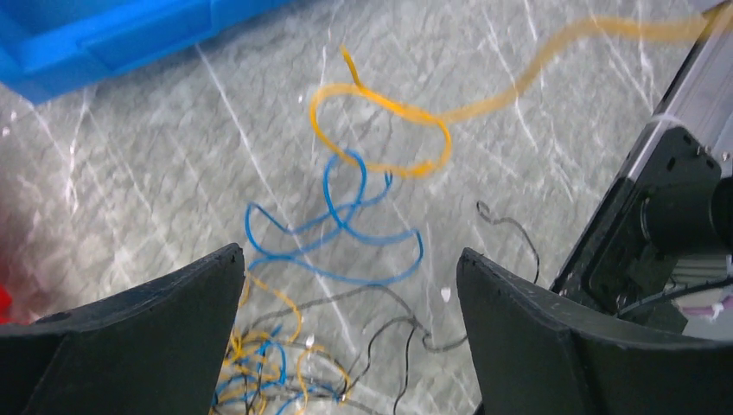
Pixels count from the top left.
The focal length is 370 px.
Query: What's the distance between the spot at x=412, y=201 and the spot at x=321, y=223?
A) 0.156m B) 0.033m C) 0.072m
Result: C) 0.072m
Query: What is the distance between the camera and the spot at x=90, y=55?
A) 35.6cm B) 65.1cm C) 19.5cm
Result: C) 19.5cm
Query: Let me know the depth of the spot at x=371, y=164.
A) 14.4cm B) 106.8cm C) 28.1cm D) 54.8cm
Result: C) 28.1cm
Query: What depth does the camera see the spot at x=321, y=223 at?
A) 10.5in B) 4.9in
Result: A) 10.5in
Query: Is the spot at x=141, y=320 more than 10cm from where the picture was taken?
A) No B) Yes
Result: A) No
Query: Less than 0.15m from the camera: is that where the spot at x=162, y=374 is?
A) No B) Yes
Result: B) Yes
